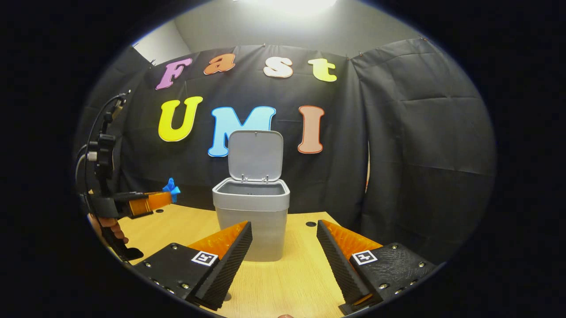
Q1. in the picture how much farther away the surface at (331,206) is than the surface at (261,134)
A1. 37.0 cm, approximately.

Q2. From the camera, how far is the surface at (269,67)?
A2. Looks like 68.8 cm.

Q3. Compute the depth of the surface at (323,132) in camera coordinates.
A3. 78.3 cm from the camera.

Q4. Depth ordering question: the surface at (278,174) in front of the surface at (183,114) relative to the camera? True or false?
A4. True.

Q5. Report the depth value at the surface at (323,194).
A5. I'd estimate 84.1 cm.

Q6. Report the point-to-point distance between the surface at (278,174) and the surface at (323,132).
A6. About 44.4 cm apart.

